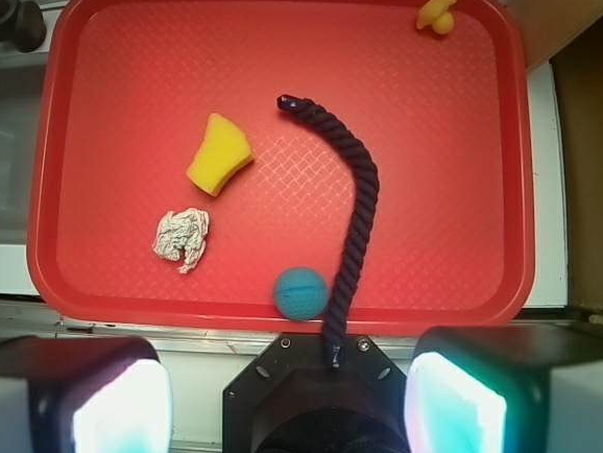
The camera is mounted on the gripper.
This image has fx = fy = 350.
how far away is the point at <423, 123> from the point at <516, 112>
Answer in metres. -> approximately 0.08 m
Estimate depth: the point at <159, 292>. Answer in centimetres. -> approximately 28 cm
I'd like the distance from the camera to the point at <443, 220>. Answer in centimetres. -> approximately 29 cm
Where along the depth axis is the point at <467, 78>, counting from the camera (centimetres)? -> approximately 31 cm
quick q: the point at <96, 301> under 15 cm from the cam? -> nope
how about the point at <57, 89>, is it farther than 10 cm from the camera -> yep
